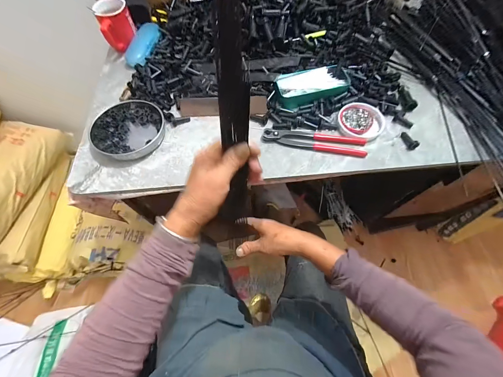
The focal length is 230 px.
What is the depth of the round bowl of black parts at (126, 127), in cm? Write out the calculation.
Edges: (89, 130), (165, 130)
True size parallel to the image plane ~ 15.2 cm
Apparent size = 165 - 89 = 76 px
Distance = focal length * true size / apparent size = 230 * 15.2 / 76 = 46.0 cm
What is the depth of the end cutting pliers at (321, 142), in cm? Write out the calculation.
Edges: (262, 136), (365, 150)
True size parallel to the image plane ~ 20.4 cm
Apparent size = sqrt((365 - 262)**2 + (150 - 136)**2) = 104 px
Distance = focal length * true size / apparent size = 230 * 20.4 / 104 = 45.1 cm
